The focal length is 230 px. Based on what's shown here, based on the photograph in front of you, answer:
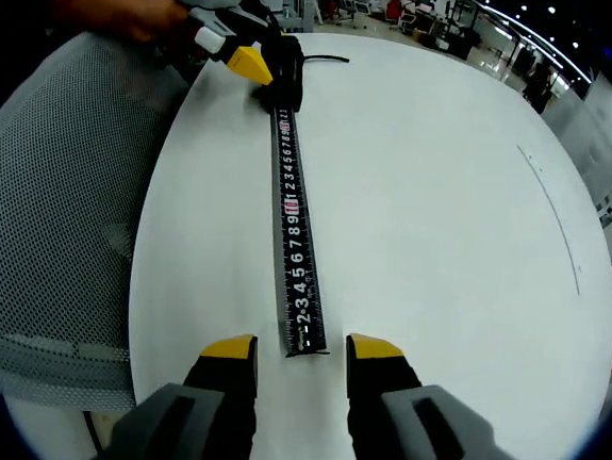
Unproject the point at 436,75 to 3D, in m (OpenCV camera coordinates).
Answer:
(0.293, -0.346, 0.350)

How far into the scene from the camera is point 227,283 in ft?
0.49

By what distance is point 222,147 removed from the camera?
8.19 inches

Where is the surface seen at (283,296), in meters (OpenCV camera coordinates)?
(-0.014, 0.043, 0.139)

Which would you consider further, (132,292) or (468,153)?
(468,153)

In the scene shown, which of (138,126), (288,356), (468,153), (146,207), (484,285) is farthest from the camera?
(468,153)

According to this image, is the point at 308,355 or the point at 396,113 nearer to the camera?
the point at 308,355

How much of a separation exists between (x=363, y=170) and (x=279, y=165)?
7.7 cm

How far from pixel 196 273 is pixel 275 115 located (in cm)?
17.6

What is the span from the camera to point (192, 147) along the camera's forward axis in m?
0.21

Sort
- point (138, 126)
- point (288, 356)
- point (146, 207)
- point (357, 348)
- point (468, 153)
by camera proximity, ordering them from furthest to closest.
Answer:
point (468, 153)
point (138, 126)
point (146, 207)
point (288, 356)
point (357, 348)

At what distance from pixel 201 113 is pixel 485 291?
0.37 m

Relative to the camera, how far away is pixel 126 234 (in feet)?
0.55

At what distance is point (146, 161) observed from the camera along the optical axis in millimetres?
212

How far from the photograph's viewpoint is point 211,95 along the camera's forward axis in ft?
0.85

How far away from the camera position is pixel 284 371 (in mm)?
125

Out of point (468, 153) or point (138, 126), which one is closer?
point (138, 126)

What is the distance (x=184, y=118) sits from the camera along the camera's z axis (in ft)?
0.77

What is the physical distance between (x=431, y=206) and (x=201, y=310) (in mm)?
211

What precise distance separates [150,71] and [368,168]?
32.5cm

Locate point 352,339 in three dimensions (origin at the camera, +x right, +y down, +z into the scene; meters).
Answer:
(0.023, 0.052, 0.098)

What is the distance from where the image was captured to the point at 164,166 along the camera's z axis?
0.645 ft

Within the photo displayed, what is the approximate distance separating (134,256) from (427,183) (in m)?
0.28
